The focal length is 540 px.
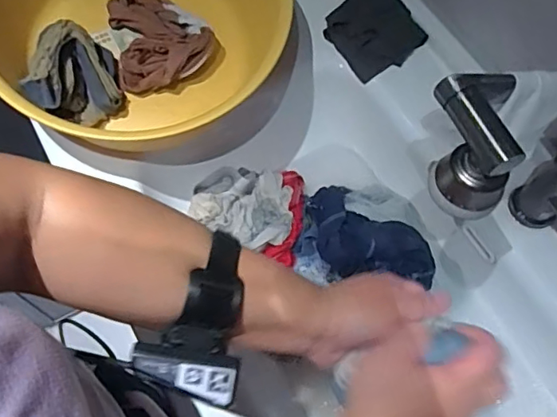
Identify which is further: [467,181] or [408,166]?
[408,166]

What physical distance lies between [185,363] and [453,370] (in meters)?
0.17

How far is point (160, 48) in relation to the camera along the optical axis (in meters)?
0.61

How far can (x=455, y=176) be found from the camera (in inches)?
16.01

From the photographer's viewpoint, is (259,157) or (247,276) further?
(259,157)

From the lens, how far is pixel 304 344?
37.1 centimetres

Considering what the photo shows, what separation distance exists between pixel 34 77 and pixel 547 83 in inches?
19.46

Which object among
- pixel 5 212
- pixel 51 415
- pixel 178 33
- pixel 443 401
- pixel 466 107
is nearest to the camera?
pixel 51 415

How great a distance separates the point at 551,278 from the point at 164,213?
465mm

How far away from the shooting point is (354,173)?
737 mm

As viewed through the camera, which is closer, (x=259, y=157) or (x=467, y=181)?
(x=467, y=181)

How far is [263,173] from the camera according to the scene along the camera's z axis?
687 mm

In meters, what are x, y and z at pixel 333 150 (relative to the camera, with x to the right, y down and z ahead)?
(0.074, -0.079, 0.742)

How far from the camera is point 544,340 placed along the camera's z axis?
0.61 meters

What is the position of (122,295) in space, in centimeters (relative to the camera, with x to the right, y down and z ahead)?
(-9.5, 5.3, 32.0)

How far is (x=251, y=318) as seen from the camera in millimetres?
351

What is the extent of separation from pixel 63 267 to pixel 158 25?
0.43 metres

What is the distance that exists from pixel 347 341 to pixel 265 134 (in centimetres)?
39.4

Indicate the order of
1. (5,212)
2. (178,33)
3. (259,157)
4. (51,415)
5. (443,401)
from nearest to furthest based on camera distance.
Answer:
(51,415) → (5,212) → (443,401) → (178,33) → (259,157)

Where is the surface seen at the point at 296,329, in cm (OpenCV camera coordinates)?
(1.2, 8.2, 36.2)

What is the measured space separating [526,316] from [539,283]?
40mm

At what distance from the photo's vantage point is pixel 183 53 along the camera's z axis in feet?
2.02

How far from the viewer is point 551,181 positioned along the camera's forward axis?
54.7cm
